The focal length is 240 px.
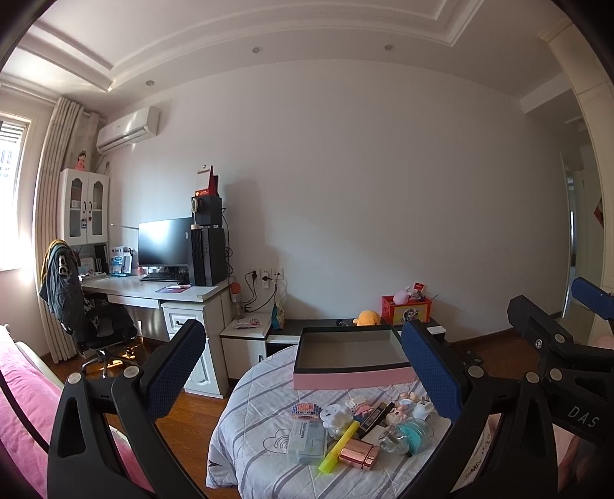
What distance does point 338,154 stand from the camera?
165.9cm

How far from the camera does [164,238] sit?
1.618m

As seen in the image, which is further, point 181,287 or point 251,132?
point 251,132

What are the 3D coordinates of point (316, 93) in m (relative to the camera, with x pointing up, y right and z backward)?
(1.309, 0.120, -1.633)

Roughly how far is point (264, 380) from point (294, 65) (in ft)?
7.436

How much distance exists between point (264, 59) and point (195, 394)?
272.4 cm

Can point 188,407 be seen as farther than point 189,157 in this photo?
No

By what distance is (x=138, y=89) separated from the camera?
5.003 feet

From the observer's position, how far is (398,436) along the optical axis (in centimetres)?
27.6

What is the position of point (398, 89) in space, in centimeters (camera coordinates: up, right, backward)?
(142.5, 85.3, -157.8)

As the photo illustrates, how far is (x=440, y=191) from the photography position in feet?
5.323

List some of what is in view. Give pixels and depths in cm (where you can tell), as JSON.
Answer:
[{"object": "rose-gold metal cylinder", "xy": [358, 456]}, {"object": "yellow highlighter pen", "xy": [340, 445], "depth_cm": 26.9}]

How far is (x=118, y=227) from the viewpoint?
1838mm

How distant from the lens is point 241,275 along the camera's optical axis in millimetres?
1754

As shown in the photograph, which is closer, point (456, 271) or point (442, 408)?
point (442, 408)

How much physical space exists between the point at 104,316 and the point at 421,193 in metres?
2.630

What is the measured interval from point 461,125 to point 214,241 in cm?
231.5

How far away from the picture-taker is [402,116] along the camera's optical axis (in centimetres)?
160.1
